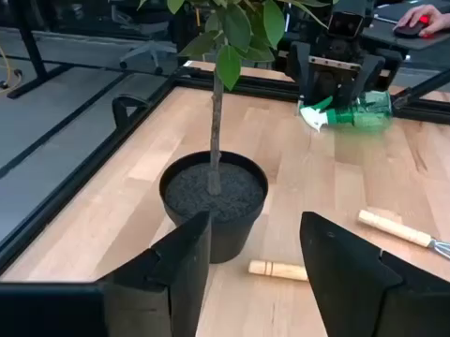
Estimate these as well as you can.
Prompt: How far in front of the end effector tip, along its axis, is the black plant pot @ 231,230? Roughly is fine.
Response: 7 in

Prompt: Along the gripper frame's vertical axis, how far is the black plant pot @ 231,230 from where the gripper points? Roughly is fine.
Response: down 4 in

